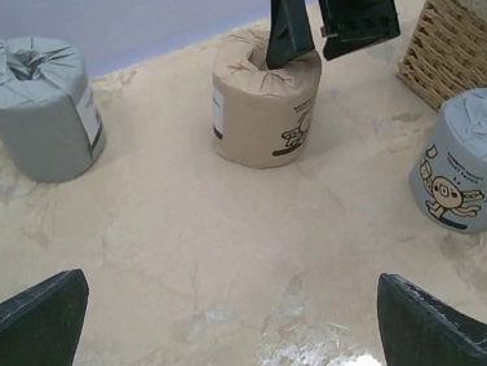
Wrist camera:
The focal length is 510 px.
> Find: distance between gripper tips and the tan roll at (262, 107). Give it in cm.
About 35 cm.
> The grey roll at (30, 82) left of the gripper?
Yes.
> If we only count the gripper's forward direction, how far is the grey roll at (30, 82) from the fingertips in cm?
About 31 cm.
